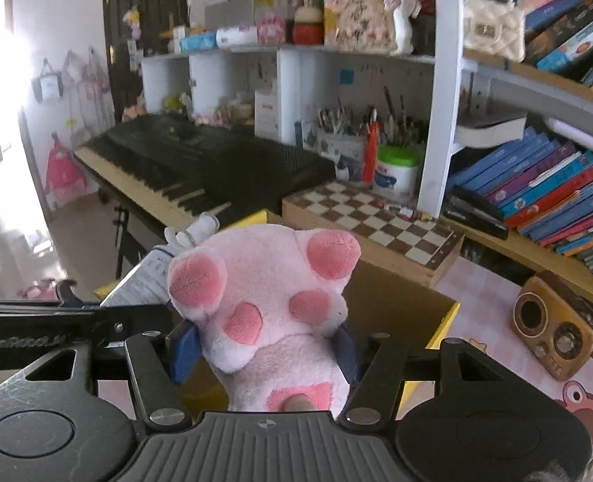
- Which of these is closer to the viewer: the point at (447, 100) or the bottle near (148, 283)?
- the bottle near (148, 283)
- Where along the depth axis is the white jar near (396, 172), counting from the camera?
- 24.7 in
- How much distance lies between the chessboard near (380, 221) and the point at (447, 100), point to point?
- 8.7 in
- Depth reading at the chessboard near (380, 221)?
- 20.3 in
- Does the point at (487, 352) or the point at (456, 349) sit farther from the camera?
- the point at (487, 352)
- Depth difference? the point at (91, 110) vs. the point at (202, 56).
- 39.7 in
